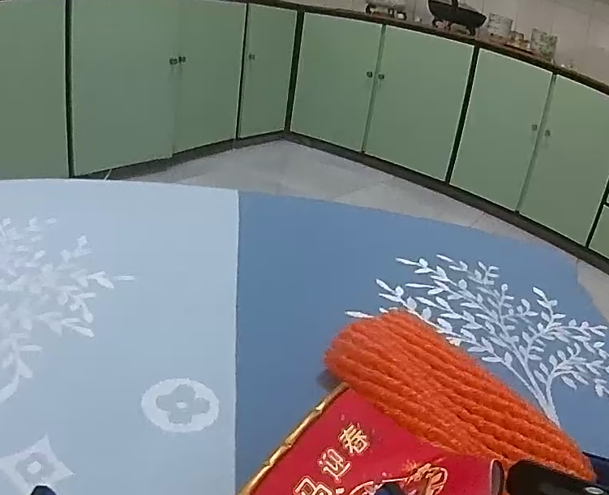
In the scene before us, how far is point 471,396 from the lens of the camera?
0.20 m

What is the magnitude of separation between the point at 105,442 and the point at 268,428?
0.07m

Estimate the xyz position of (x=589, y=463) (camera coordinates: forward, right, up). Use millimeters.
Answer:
(182, 133, -86)

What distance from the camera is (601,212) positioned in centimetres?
190.9

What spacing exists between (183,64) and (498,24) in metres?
1.42

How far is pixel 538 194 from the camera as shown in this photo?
6.766 feet

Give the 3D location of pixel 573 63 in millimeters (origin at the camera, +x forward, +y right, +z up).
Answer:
(2209, 1419, 1020)

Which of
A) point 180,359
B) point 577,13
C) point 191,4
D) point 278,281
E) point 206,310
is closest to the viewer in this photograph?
point 180,359

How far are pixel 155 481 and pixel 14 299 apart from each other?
0.479 feet

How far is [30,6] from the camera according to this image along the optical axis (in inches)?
50.44

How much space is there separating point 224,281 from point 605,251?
84.99 inches

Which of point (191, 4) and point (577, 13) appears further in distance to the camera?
point (577, 13)

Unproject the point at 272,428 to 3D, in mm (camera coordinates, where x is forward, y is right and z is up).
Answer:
(194, -12, -74)

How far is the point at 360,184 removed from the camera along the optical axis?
7.244 feet

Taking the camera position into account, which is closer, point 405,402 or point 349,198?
point 405,402

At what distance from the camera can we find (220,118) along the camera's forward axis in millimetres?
2232

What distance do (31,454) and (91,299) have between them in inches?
4.35

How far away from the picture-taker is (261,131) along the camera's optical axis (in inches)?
99.90

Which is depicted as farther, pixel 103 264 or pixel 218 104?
pixel 218 104

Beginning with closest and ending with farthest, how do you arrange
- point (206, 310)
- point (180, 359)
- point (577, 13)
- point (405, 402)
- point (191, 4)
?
point (405, 402) < point (180, 359) < point (206, 310) < point (191, 4) < point (577, 13)

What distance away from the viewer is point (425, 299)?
32.0 centimetres

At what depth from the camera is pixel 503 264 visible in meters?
0.40

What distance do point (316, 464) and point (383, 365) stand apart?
0.220ft
